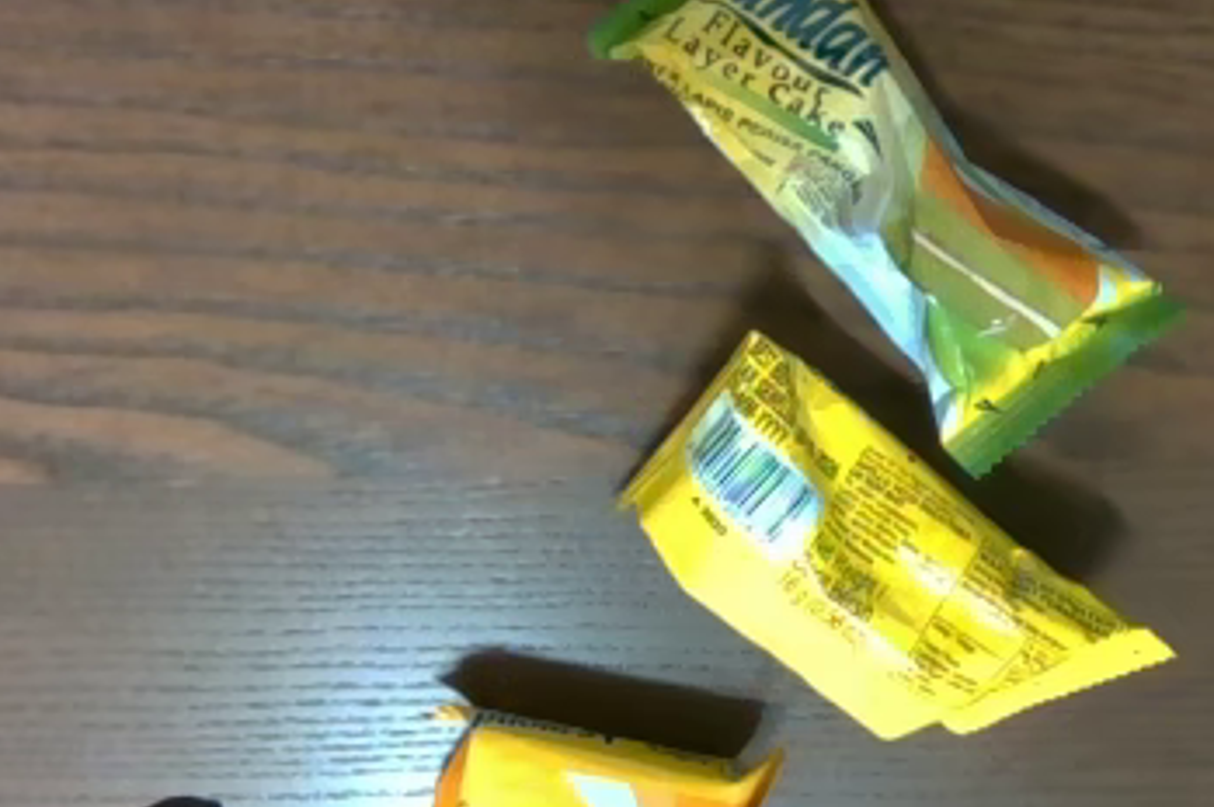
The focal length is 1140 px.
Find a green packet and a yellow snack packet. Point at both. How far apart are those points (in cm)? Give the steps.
Green packet: at (1000, 293), depth ≈ 21.6 cm
Yellow snack packet: at (805, 526), depth ≈ 22.2 cm
Offset across the image ≈ 5.8 cm
Depth offset = 22.2 − 21.6 = 0.6 cm
Straight-line distance = √(offset across the image² + depth offset²) = √(5.8² + 0.6²) = 5.8 cm
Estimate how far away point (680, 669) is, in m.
0.256
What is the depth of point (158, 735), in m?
0.247
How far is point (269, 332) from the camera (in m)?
0.237
